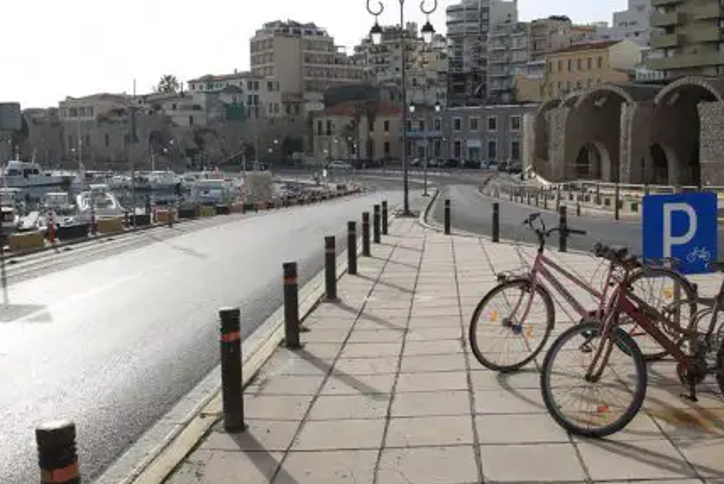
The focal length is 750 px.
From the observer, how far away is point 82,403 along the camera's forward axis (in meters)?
7.23

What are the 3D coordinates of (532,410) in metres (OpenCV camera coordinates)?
(1.36, 1.35, 6.05)

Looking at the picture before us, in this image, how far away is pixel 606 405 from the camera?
221 inches

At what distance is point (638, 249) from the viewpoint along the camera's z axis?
655 inches

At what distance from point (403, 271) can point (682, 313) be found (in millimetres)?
7727

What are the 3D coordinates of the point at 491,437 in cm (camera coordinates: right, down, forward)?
(95, 142, 553)

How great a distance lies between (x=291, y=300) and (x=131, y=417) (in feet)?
7.07

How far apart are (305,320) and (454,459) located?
4.90 meters

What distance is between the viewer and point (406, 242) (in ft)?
63.3

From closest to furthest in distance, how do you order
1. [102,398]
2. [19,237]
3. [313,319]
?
[102,398]
[313,319]
[19,237]

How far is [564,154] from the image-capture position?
52508 millimetres

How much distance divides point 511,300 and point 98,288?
9.23 m

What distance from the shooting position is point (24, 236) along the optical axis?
20032mm

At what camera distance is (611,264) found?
6.12 meters

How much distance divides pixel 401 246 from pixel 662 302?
37.4ft

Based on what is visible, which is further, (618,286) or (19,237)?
(19,237)

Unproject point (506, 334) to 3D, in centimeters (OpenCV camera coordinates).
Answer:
(140, 89, 728)

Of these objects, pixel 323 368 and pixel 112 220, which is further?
pixel 112 220

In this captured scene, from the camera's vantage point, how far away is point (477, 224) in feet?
84.9

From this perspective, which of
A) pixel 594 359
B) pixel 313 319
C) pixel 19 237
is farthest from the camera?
pixel 19 237

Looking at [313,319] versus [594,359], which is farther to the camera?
[313,319]

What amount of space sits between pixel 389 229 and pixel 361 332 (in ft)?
48.1

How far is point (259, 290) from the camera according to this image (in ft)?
43.7
